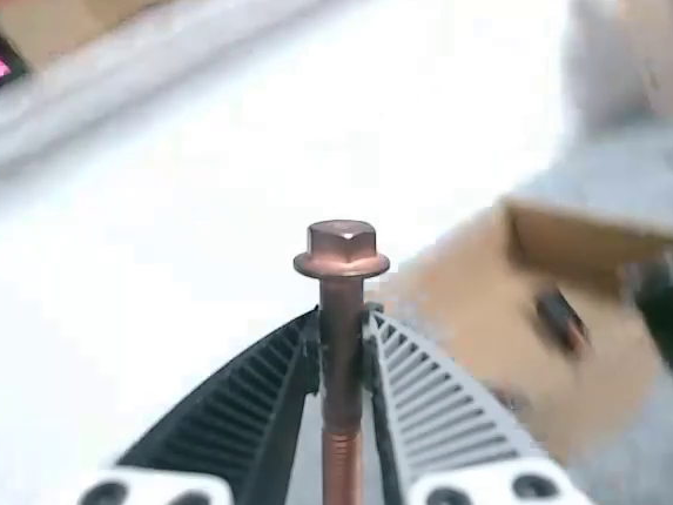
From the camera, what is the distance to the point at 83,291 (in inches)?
17.95

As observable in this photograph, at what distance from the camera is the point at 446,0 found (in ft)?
1.741

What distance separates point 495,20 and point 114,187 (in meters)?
0.414

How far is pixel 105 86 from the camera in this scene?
42.8cm

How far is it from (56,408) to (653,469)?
0.447m

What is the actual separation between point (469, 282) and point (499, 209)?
0.066m

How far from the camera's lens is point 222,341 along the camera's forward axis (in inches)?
20.26

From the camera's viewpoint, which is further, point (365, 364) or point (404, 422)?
point (365, 364)

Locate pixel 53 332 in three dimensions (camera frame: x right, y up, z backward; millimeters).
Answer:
(-238, -68, -451)

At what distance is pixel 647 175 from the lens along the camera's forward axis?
1.476ft

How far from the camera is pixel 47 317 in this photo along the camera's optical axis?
44.7cm

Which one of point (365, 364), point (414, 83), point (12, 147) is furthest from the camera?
point (414, 83)

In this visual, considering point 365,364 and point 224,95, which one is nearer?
point 365,364

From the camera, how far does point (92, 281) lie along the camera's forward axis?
0.457m

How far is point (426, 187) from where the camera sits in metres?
0.576

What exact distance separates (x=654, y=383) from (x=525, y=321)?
3.75 inches

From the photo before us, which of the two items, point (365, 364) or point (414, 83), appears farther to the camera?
point (414, 83)

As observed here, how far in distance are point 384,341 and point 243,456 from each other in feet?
0.150

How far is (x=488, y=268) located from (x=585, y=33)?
35.2cm

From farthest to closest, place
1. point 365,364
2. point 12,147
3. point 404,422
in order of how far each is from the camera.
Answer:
point 12,147, point 365,364, point 404,422

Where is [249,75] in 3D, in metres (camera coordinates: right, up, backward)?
(-0.078, 0.159, -0.475)

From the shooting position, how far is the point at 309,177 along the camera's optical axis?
52.1 centimetres

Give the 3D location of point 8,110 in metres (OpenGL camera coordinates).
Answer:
(-0.244, 0.106, -0.398)
